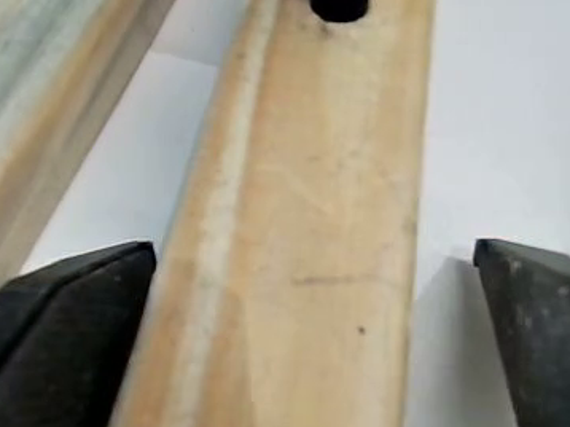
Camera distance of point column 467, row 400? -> 8.7 centimeters
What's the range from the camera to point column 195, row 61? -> 13.1 centimeters
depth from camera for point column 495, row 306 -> 8.7 centimeters
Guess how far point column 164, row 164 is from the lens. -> 11.5 centimeters
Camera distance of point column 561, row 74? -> 12.1 centimeters
